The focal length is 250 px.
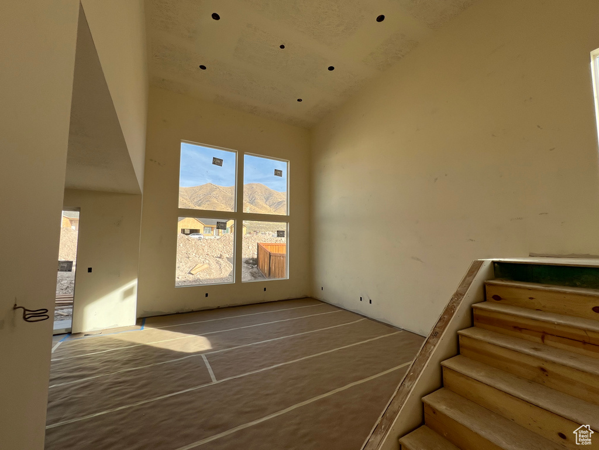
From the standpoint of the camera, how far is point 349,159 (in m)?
5.56

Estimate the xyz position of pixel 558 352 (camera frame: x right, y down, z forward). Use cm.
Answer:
(152, 75, 148)

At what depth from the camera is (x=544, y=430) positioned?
4.13 ft

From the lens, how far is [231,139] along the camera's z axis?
19.3ft

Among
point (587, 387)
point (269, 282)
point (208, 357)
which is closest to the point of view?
point (587, 387)

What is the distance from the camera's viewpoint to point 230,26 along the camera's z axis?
377 cm

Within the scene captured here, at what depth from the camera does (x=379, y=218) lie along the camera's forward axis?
4.73 meters

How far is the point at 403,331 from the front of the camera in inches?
161

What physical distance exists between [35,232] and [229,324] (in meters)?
4.15

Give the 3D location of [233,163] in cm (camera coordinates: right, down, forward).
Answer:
(-156, -145, 595)

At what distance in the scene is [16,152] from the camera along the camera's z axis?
0.62 meters

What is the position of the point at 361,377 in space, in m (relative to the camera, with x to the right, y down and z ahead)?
(0.67, 1.65, 2.73)

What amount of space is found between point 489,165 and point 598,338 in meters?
2.42

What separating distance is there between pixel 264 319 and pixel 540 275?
13.1ft

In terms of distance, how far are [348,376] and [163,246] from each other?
4180mm

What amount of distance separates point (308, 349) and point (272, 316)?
1.64 m

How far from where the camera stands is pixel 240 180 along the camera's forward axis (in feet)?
19.5

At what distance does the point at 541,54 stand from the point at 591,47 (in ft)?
1.31

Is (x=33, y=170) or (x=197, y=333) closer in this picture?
(x=33, y=170)

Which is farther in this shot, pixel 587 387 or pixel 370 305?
pixel 370 305

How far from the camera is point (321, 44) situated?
4.13m

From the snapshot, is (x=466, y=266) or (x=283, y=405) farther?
(x=466, y=266)

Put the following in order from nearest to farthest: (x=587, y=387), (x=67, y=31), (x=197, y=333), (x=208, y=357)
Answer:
(x=67, y=31), (x=587, y=387), (x=208, y=357), (x=197, y=333)
